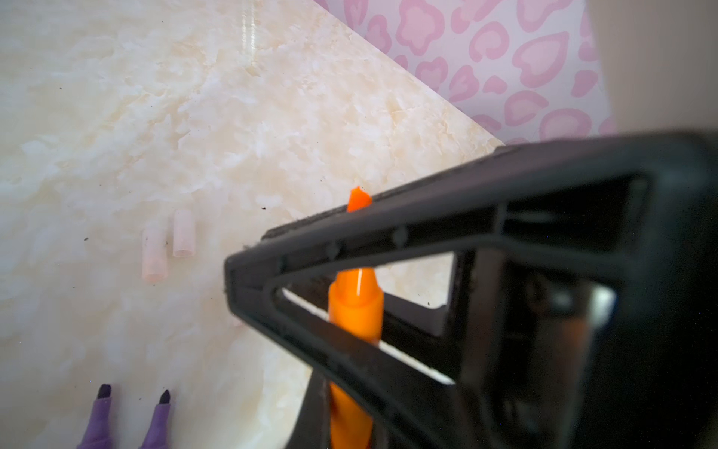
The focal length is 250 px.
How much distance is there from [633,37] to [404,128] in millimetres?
334

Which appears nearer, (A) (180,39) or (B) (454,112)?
(A) (180,39)

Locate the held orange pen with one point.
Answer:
[355,307]

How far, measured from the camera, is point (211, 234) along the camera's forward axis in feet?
0.725

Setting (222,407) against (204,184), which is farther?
(204,184)

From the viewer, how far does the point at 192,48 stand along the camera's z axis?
315 millimetres

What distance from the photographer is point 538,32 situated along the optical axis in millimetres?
392

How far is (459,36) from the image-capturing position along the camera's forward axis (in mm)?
444

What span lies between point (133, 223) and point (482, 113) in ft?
1.857

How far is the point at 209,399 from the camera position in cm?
17.1

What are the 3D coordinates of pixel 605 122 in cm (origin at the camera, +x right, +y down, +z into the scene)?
(42.6, -15.8, 41.7)

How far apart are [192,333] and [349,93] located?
0.340m

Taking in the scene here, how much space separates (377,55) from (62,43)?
1.355ft

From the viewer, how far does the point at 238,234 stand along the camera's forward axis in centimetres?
22.8

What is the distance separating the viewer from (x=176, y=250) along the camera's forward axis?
0.656 feet

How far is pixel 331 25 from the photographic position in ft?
1.475

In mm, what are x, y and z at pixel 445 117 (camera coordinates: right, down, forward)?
(166, -171, 431)

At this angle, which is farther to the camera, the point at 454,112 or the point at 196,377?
the point at 454,112
